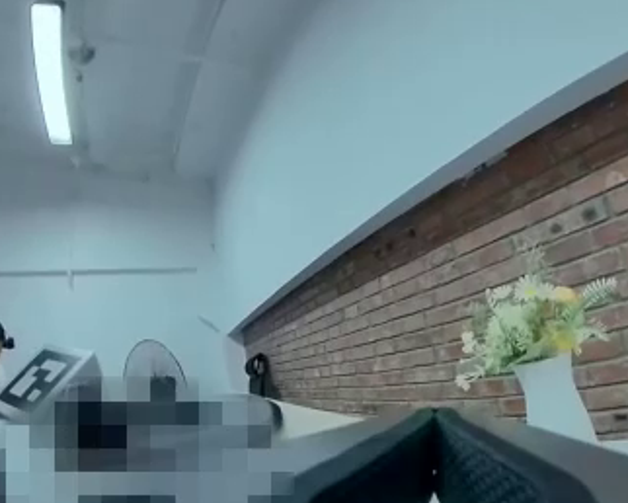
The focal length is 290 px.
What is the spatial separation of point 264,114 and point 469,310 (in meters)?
1.880

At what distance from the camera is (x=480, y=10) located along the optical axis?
1.855 ft

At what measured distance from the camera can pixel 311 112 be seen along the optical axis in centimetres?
137.1

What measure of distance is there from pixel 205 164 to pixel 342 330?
108.63 inches

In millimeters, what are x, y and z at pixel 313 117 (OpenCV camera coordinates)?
(-31, -609, 1350)

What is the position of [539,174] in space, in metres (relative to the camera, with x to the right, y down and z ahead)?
(0.516, -0.199, 0.549)

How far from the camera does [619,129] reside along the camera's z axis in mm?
371

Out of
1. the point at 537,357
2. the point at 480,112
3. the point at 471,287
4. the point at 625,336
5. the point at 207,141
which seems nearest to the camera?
the point at 537,357

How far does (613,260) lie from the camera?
38.8cm

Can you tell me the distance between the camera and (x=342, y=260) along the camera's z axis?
4.393 feet

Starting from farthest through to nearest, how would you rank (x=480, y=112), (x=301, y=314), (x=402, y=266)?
1. (x=301, y=314)
2. (x=402, y=266)
3. (x=480, y=112)

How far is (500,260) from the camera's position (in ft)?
2.117

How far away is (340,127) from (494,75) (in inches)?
26.06

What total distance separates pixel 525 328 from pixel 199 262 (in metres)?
3.349

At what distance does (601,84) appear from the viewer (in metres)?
0.353

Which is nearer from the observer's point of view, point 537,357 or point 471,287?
point 537,357

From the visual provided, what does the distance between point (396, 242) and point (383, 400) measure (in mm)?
632

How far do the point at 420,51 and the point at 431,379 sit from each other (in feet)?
3.406

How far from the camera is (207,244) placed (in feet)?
11.136

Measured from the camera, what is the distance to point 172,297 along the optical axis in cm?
304.3

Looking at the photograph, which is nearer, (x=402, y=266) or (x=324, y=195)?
(x=402, y=266)

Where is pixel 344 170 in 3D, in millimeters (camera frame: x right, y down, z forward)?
(100, -296, 1081)

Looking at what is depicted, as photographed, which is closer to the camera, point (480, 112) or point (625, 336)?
point (625, 336)
